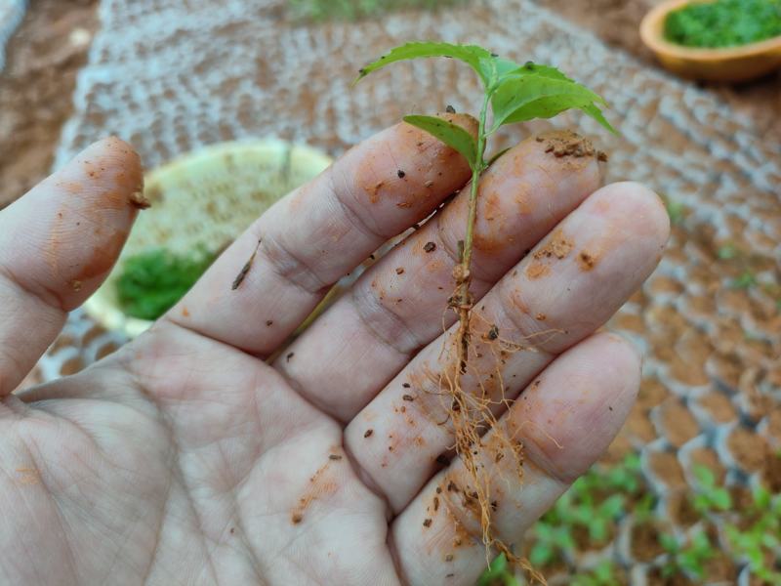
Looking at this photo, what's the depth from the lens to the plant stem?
Approximately 19.3 centimetres
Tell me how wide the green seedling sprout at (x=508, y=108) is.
Approximately 5.0 centimetres
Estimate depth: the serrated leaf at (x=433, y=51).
Approximately 19.1 centimetres
